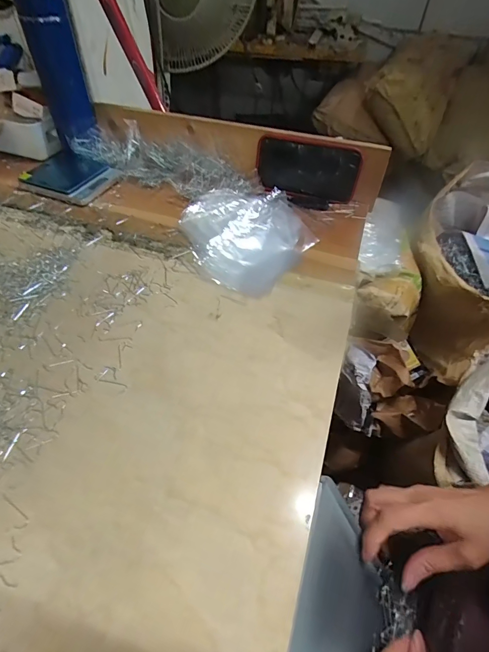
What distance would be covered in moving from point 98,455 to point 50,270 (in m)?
0.248

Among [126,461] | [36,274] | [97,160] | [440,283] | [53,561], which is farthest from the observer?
[440,283]

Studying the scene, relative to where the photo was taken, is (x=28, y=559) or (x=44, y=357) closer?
(x=28, y=559)

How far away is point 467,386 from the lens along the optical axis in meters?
0.573

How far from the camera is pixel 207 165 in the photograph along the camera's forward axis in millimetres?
570

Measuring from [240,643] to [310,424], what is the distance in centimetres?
15.8

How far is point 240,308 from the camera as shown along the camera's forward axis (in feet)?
1.349

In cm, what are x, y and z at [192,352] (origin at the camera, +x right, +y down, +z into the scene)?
(-5.3, 2.7, 36.8)

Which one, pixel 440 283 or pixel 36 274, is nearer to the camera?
pixel 36 274

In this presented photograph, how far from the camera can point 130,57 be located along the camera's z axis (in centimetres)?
52.6

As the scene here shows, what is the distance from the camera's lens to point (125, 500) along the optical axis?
0.270 metres

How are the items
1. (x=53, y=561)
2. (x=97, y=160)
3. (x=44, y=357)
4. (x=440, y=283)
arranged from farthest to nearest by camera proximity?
(x=440, y=283) > (x=97, y=160) > (x=44, y=357) > (x=53, y=561)

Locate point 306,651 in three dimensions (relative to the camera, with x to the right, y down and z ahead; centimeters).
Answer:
(4.2, 22.3, 24.7)

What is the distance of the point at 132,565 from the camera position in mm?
244

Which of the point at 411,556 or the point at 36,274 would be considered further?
the point at 36,274

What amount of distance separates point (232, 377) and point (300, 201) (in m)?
0.333

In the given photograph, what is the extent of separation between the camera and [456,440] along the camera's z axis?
517mm

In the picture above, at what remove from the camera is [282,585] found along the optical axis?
0.243 meters

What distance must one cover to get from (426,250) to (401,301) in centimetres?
13.9

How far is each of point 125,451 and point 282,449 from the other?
0.129 metres

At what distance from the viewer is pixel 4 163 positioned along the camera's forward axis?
59.4 cm

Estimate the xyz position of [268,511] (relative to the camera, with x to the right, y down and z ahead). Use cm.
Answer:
(1.8, 14.0, 27.1)

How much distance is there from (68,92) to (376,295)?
60.8 cm
